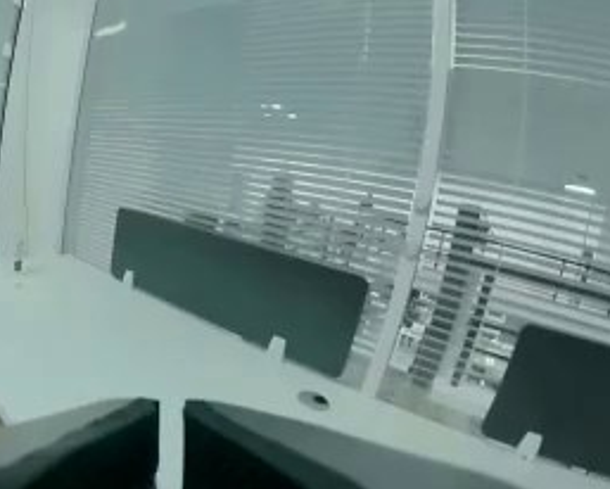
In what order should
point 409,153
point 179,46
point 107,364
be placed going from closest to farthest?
point 107,364 < point 409,153 < point 179,46

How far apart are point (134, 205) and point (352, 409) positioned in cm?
85.0

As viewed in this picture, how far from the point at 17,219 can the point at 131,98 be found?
1.084m

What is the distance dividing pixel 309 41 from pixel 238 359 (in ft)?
2.525

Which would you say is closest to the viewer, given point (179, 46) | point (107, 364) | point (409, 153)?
point (107, 364)

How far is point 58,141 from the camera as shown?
1.294 meters

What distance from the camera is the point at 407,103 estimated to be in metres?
0.761

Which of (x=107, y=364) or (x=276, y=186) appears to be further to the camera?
(x=276, y=186)

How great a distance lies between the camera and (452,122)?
726 mm

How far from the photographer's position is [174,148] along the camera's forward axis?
98.4 cm

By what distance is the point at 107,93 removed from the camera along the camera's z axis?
1.072m

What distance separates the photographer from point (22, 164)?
142.2cm

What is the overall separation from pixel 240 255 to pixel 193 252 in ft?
0.481

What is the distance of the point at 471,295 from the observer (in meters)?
0.713

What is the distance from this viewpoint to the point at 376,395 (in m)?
0.776

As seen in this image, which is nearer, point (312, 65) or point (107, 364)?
point (107, 364)

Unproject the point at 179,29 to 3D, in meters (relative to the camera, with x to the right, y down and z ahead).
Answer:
(-0.347, -0.672, 0.953)

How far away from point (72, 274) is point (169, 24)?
2.893 feet

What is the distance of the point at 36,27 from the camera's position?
1354 millimetres

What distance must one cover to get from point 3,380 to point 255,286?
576 mm

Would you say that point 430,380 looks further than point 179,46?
No

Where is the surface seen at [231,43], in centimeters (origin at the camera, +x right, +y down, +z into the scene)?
(-17.2, -55.4, 89.8)

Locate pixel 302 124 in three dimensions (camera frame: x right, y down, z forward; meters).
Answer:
(0.004, -0.283, 0.850)
